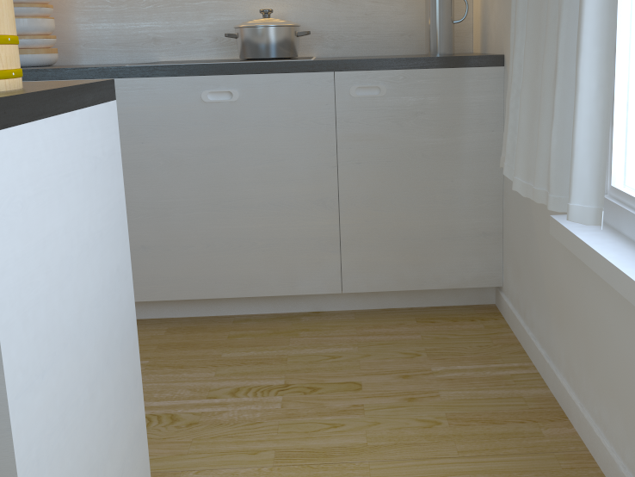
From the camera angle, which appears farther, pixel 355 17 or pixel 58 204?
pixel 355 17

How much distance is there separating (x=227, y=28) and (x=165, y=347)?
135cm

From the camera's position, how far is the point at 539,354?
90.9 inches

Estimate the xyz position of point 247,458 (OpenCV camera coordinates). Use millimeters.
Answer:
(-172, 545, 1941)

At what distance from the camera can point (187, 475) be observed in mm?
1881

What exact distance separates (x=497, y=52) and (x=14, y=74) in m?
1.96

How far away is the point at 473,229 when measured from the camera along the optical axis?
277cm

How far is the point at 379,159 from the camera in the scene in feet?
8.88

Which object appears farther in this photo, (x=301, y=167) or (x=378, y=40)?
(x=378, y=40)

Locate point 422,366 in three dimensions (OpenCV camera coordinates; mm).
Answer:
(330, 402, 2412)

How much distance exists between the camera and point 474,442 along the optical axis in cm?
195

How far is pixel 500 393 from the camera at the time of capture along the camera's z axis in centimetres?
220

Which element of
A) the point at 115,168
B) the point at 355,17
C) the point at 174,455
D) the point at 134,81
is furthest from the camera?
the point at 355,17

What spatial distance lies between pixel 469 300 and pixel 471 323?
7.8 inches

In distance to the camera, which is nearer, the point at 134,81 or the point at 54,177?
the point at 54,177

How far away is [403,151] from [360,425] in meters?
1.05

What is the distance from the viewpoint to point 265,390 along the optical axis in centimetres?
231

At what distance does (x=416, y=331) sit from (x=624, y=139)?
1.14 m

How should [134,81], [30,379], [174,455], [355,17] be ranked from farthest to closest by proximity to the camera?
[355,17]
[134,81]
[174,455]
[30,379]

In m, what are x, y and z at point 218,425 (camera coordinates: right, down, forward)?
(-0.27, 0.50, 2.11)

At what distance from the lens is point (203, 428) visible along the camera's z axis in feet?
6.90

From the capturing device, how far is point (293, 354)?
8.39 ft

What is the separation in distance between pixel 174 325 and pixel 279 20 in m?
1.23
